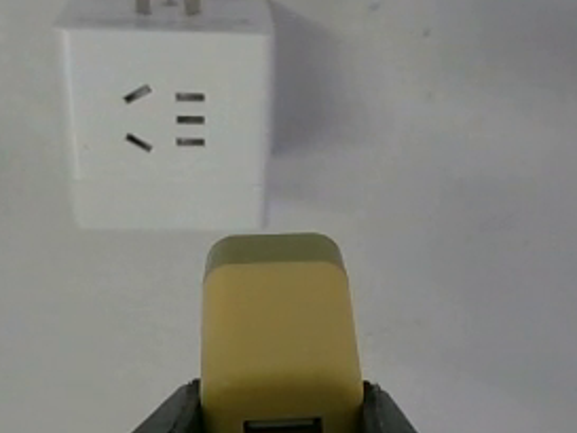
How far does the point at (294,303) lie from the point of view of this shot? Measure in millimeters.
139
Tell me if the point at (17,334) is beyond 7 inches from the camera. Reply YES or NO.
YES
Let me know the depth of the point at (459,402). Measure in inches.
13.9
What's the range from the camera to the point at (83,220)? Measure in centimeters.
23.9
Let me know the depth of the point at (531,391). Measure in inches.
14.0
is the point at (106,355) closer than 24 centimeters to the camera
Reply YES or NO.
NO
